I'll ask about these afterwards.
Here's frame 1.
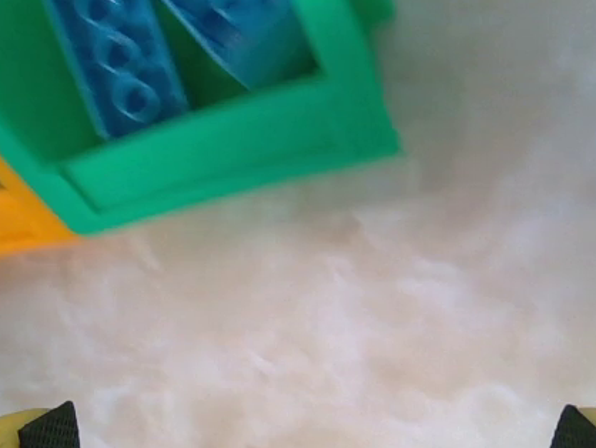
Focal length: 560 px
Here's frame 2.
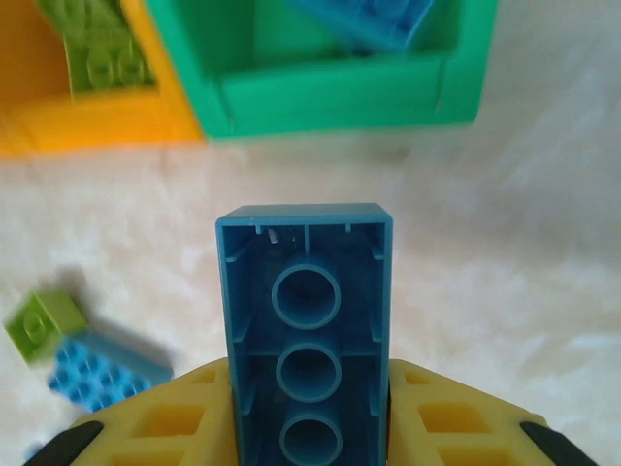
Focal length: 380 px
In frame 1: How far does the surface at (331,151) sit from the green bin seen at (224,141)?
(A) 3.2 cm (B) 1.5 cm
A
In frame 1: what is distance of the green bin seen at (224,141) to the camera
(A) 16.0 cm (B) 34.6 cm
A
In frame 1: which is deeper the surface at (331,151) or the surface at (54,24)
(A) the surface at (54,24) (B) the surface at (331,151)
A
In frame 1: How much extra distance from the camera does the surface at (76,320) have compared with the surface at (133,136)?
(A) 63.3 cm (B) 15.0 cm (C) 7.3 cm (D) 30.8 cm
C
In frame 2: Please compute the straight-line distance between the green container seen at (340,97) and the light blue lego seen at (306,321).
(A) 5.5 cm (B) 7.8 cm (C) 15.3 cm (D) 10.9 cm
D
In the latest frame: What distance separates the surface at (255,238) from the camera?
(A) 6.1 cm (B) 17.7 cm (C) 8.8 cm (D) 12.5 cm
C
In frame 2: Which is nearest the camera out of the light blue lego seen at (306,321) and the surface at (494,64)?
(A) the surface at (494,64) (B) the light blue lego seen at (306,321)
B
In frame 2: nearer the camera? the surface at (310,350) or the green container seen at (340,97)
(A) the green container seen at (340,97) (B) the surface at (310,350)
B
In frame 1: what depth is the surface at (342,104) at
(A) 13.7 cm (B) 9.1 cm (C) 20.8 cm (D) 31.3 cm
A
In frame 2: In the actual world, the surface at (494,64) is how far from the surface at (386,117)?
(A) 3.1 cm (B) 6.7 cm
B
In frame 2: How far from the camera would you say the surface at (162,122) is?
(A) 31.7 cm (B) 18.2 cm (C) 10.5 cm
B
